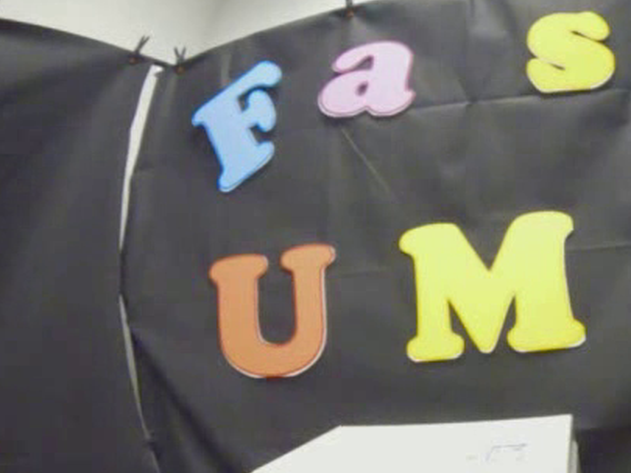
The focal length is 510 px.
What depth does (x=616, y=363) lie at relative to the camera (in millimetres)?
738

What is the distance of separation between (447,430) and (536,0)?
1.085 metres

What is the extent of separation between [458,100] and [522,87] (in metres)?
0.141

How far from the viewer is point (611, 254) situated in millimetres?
804

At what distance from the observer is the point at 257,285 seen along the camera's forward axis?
109.4 centimetres

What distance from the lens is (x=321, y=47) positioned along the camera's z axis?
1177 mm

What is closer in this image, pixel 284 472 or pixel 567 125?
pixel 284 472

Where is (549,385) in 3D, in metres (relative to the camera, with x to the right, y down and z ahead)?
(0.423, 0.315, 0.807)

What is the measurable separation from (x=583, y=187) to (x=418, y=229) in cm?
34.6

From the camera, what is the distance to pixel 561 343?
2.683 feet

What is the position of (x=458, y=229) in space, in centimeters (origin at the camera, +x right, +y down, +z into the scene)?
(28.7, -1.6, 97.3)

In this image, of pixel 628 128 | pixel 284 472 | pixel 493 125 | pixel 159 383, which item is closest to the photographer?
pixel 284 472

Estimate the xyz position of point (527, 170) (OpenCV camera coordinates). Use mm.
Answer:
(410, -159, 928)

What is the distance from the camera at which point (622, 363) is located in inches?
28.74

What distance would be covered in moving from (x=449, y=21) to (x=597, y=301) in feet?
2.719

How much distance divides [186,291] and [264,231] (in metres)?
0.239

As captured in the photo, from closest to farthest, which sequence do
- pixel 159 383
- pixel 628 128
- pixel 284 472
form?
1. pixel 284 472
2. pixel 628 128
3. pixel 159 383

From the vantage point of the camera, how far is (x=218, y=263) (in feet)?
3.694

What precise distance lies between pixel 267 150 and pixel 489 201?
53.0 centimetres

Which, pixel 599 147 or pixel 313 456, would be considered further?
pixel 599 147

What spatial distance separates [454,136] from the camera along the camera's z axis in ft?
3.329

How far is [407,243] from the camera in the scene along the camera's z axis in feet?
3.287

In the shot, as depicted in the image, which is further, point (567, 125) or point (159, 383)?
point (159, 383)
